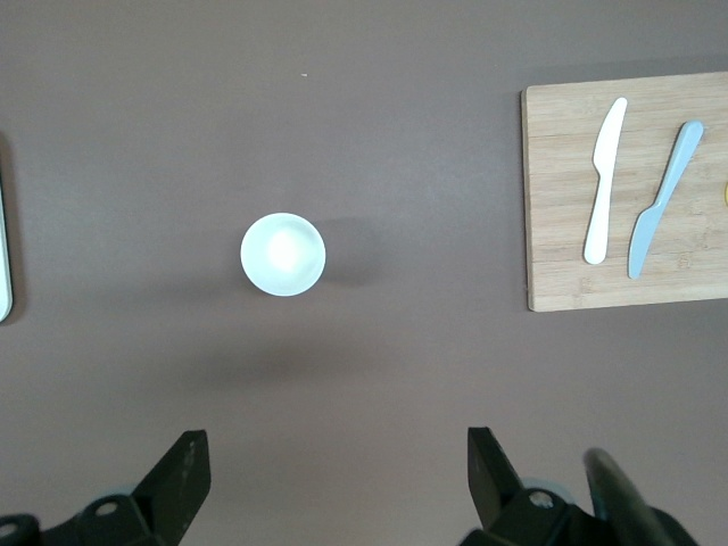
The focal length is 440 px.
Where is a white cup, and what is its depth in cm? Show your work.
Position in the image: (281, 249)
Edge pixels: (240, 254), (324, 254)
Apparent span = 324 - 240 = 84 px
Real span ~ 7.6 cm
Distance = focal length * real span / apparent span = 440 * 7.6 / 84 = 39.8 cm
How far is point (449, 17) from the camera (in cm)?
45.5
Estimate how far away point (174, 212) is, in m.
0.473
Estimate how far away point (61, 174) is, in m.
0.466
